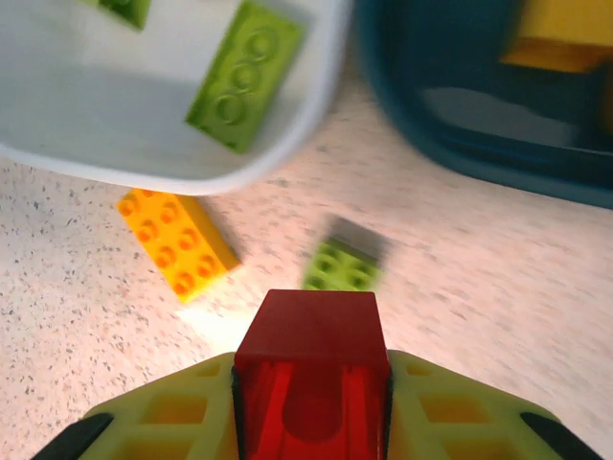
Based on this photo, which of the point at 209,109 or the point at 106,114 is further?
the point at 106,114

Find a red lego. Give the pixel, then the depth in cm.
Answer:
[312, 354], 7.8 cm

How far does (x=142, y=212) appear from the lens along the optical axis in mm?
189

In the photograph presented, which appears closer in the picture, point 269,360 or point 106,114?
point 269,360

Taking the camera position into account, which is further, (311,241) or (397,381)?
(311,241)

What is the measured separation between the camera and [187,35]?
0.19 meters

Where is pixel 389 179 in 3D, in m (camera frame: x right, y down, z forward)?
(0.039, -0.026, 0.182)

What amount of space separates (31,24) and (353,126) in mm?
162

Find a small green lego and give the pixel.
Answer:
[343,266]

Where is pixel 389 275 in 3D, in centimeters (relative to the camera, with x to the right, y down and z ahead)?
(4.1, 2.1, 18.7)

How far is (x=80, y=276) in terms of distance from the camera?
0.739ft

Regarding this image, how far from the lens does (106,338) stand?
0.745ft

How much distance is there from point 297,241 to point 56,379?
18.6 centimetres

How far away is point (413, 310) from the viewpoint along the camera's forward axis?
7.38 inches

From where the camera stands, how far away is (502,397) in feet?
0.22

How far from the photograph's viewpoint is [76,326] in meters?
0.23

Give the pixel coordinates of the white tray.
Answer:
(115, 145)

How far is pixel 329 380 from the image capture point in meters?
0.08

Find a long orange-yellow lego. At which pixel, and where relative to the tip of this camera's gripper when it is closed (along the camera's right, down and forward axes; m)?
(178, 241), offset (-0.066, -0.031, 0.094)

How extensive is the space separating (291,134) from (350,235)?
0.259 feet

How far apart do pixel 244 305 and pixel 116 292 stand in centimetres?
8.1
